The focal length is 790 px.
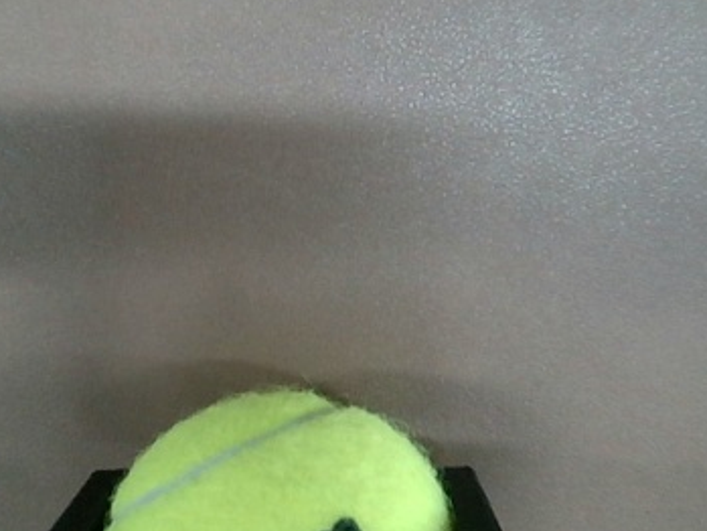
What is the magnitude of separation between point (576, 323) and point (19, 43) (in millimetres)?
124

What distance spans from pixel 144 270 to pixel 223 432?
4.3cm

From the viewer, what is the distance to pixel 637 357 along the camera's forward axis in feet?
0.54

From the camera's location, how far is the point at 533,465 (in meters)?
0.17

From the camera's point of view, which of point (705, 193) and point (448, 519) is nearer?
point (448, 519)

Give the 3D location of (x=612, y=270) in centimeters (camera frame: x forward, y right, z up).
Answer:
(16.1, 5.3, -0.1)

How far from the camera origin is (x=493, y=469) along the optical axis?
0.17m

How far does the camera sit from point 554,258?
16.0cm

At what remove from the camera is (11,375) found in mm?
159

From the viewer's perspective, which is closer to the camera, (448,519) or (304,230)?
(448,519)

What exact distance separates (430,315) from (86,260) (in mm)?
70

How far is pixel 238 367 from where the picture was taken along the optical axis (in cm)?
16.1

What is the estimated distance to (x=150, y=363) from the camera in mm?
160

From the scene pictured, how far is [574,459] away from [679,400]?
0.082 feet

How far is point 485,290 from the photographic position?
0.16 metres

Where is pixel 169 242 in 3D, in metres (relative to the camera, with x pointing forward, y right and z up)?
(0.156, -0.037, 0.005)

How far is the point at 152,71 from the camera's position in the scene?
151 mm

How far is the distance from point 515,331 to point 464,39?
0.196ft

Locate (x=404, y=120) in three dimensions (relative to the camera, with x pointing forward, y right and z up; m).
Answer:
(0.154, 0.010, 0.029)

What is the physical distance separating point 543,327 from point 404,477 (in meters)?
0.05
